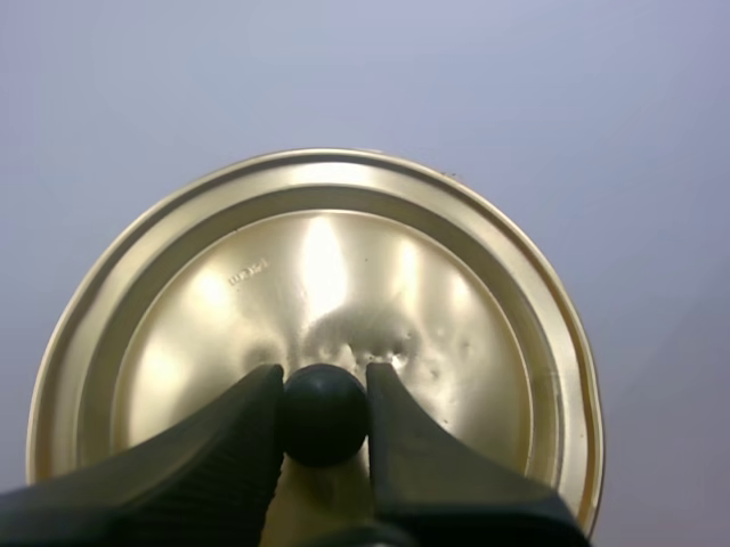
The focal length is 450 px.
farther from camera: point (106, 49) or point (404, 324)?
Answer:
Point (106, 49).
How far from the camera would you say point (90, 317) is?
Answer:
5.2 in.
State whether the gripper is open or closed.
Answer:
The gripper is nearly closed, with its jaws on either side of a dark ball.
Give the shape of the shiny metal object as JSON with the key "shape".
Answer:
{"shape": "round"}
Tell me the distance from the viewpoint to the lid @ (398, 295).
Answer:
5.7 in.
Depth of point (405, 29) from the viewer?
Answer:
14.0 in.
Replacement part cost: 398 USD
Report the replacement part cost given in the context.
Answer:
The replacement part costs 398 USD.
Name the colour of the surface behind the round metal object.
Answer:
Pale bluish grey
